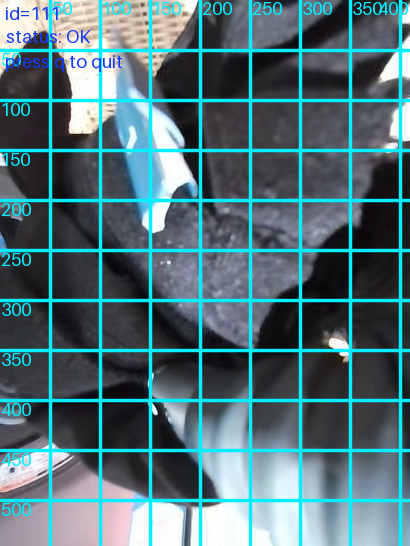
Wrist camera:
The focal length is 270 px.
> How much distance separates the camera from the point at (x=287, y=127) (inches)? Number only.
2.9
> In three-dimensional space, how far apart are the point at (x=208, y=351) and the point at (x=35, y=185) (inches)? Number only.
3.4
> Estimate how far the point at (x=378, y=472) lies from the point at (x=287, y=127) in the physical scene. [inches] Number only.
3.2
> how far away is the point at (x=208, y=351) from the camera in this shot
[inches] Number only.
3.3
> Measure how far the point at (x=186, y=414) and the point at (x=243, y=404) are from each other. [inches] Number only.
0.8
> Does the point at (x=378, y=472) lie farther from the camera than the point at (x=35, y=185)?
no
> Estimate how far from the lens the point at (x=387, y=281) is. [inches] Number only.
2.6
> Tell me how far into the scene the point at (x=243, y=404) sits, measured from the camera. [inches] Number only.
2.7
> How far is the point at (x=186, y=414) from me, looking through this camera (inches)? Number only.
3.0
